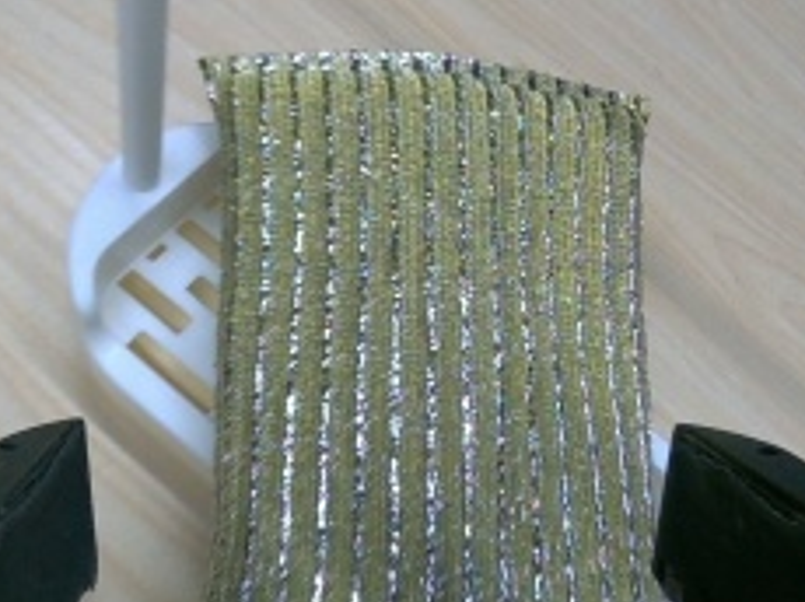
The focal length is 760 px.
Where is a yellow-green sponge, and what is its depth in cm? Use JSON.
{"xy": [432, 393], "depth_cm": 14.2}
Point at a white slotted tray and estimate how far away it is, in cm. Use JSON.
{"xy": [152, 295], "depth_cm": 16.5}
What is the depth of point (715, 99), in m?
0.230
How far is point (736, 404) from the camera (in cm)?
19.9
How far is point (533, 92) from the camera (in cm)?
15.6
